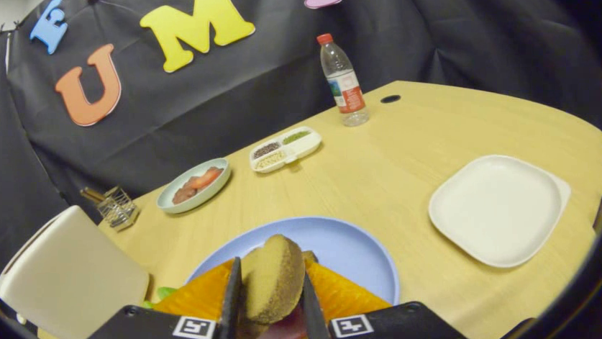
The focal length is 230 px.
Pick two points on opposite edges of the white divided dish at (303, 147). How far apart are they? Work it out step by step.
Physical size ≈ 17.2 cm
Edge pixels: (250, 164), (318, 134)
Size in the image = sqrt((318 - 250)^2 + (164 - 134)^2) = 74 px
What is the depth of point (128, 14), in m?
0.593
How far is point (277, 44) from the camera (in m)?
0.724
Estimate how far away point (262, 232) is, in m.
0.251
